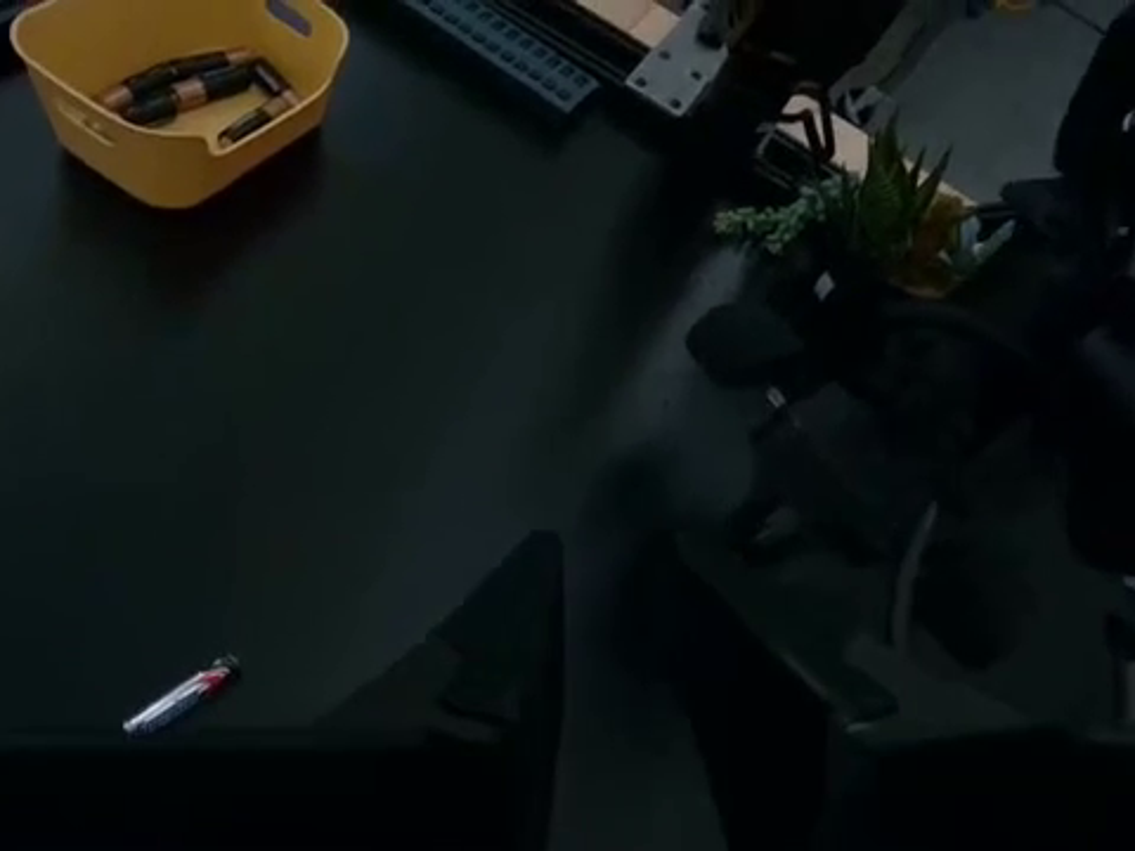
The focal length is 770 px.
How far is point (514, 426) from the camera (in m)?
0.400
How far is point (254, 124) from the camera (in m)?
0.438
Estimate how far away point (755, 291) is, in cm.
51.9
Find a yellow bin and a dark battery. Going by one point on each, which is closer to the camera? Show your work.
Yellow bin: pixel (83, 39), depth ≈ 38.7 cm
Dark battery: pixel (164, 74), depth ≈ 42.7 cm
Depths: 38.7 < 42.7
Closer to the camera: yellow bin
